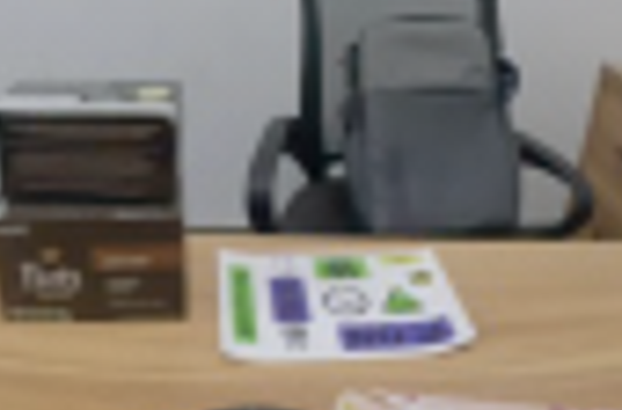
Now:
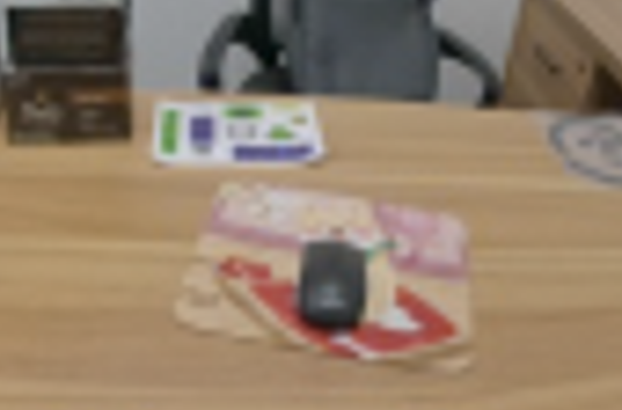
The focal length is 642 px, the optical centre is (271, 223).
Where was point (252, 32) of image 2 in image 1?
[300, 140]
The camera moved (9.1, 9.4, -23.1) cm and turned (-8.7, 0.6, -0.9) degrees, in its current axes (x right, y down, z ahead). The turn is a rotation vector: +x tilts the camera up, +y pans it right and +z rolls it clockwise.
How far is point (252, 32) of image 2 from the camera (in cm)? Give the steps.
Same point in image 1: (300, 140)
Lens distortion: small
Without the rotation = (300, 140) rotated by (8.7, -0.6, 0.9) degrees = (296, 39)
Parallax in x = 296 - 252 = 44 px
Pixels from centre = 296 - 271 = 25 px
Depth = (focal length · move right - pixels from centre · move ahead) / parallax = (642 · 9.1 - 25 · (-23.1)) / 44 = (5842.2 - (-577.5)) / 44 = 6419.7 / 44 = 145.9 cm
